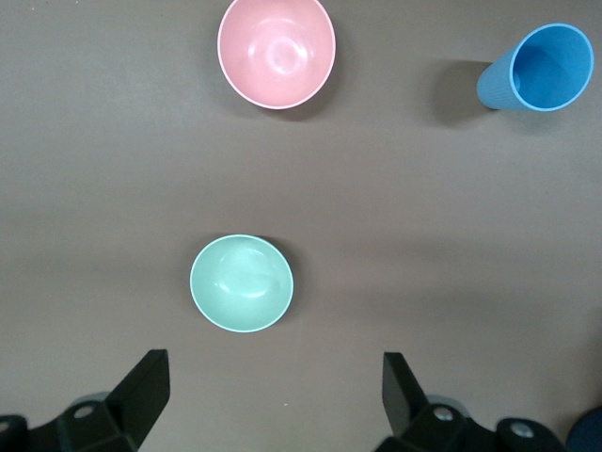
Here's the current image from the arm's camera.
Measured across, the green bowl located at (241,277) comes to 5.4 inches.
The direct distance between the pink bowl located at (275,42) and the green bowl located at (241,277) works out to 12.4 inches.
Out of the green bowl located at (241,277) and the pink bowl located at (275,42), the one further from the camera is the green bowl.
